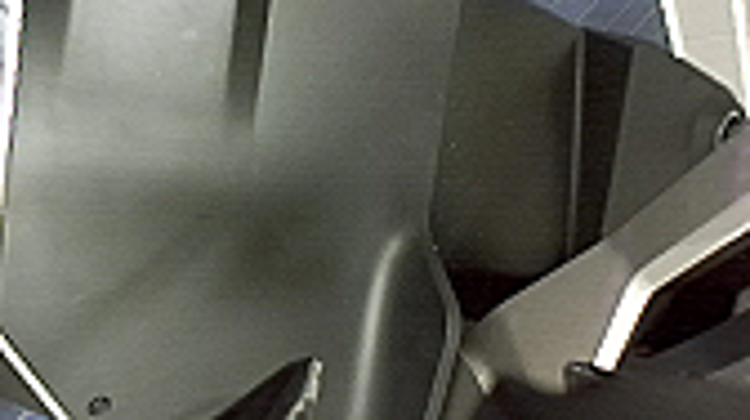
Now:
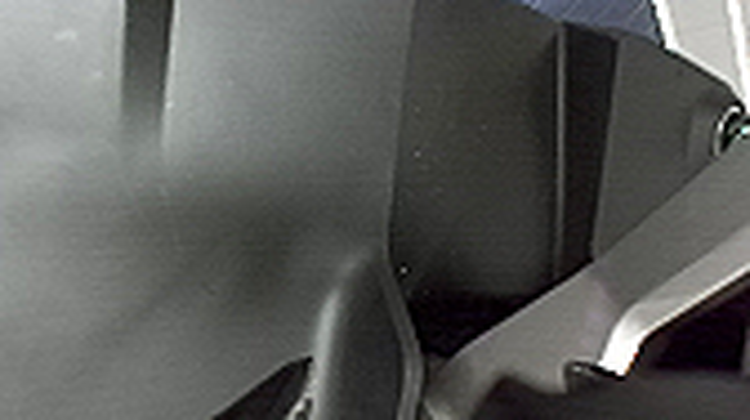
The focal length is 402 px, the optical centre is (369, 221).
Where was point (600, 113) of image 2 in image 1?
[613, 113]
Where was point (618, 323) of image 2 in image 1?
[631, 282]
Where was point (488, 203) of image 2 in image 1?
[511, 190]
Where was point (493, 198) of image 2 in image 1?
[515, 187]
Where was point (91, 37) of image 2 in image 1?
[207, 38]
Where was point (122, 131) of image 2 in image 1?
[225, 117]
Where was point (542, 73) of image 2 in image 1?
[562, 75]
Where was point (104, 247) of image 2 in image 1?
[207, 213]
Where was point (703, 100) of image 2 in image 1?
[705, 102]
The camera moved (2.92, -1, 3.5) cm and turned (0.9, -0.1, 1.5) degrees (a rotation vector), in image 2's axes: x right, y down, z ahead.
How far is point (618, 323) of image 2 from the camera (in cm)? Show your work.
In image 1: (631, 282)
Lens distortion: small
Corrected for the turn = (631, 282) rotated by (-0.9, 0.1, -1.5) degrees = (634, 282)
Parallax in y = 282 - 323 = -41 px
Pixels from centre = 282 - 221 = 61 px
Depth = (focal length * move down - pixels from centre * move ahead) / parallax = (402 * (-1) - 61 * 3.5) / (-41) = (-402 - 213.5) / (-41) = -615.5 / (-41) = 15.0 cm
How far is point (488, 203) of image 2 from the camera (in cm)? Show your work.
In image 1: (511, 190)
Lens distortion: small
Corrected for the turn = (511, 190) rotated by (-0.9, 0.1, -1.5) degrees = (511, 193)
Parallax in x = 511 - 488 = 23 px
Pixels from centre = 511 - 369 = 142 px
Depth = (focal length * move right - pixels from centre * move ahead) / parallax = (402 * 2.92 - 142 * 3.5) / 23 = (1173.84 - 497) / 23 = 676.84 / 23 = 29.4 cm
